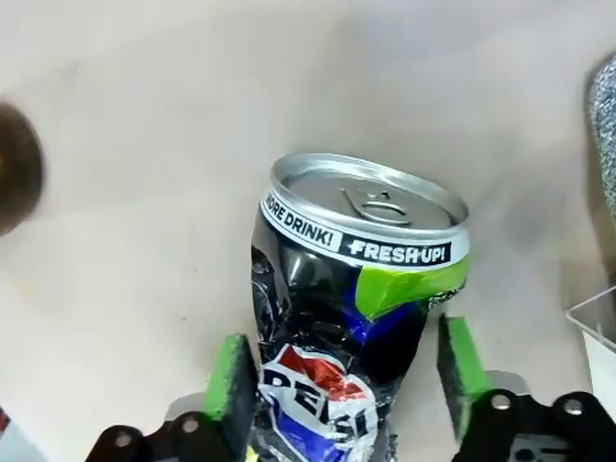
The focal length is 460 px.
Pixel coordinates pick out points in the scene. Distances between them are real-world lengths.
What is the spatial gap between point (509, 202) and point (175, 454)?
4.94 inches

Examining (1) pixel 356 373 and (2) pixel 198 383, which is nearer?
(1) pixel 356 373

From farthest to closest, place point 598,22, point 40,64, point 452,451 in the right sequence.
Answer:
point 452,451 > point 40,64 > point 598,22

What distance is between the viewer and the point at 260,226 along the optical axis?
118 mm

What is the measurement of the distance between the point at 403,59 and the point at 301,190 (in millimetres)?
54

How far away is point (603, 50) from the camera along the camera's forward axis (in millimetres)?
120

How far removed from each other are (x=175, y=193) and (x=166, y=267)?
0.100 ft

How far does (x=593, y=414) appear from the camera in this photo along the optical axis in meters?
0.089

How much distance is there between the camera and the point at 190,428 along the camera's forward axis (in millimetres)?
103

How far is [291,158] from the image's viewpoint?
130 mm

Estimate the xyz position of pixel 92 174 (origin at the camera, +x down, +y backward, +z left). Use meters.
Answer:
(-0.021, -0.161, 0.082)

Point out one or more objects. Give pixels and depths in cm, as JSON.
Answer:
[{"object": "black can", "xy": [359, 285], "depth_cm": 10.7}]

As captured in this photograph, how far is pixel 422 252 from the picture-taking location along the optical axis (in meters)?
0.106

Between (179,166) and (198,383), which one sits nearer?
(179,166)

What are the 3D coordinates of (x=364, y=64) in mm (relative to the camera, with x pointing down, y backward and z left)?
(-51, -135, -17)

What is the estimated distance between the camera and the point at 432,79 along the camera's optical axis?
0.133 metres

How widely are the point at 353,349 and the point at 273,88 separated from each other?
83 millimetres

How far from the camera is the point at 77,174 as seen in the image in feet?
0.531
